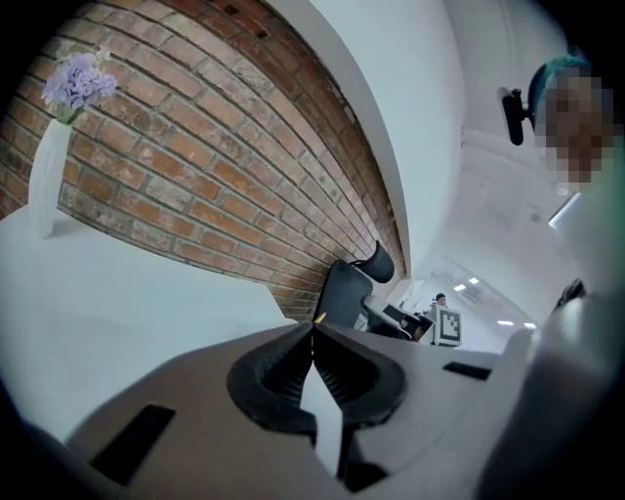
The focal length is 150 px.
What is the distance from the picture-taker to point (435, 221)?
144.3 cm

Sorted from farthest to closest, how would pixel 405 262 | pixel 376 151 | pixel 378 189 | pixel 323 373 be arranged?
pixel 405 262, pixel 378 189, pixel 376 151, pixel 323 373

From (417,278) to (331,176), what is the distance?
2.734m

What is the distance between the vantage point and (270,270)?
568mm

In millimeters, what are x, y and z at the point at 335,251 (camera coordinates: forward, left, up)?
(760, -123, -6)

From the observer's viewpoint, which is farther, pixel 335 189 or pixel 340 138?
pixel 335 189

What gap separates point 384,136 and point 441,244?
287.2cm

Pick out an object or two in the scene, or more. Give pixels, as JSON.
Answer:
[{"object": "vase", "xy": [47, 176]}]

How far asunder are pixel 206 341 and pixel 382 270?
31.18 inches

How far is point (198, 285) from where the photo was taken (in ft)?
1.120

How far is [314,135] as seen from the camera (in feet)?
1.303

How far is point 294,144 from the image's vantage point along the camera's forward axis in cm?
38.1

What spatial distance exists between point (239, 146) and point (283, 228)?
28.5 centimetres

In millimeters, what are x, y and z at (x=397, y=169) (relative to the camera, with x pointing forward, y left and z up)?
(499, -344, 324)

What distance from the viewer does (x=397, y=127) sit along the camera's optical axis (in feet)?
1.248

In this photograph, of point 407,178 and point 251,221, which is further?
point 407,178

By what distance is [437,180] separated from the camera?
2.821 ft

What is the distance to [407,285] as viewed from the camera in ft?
7.790
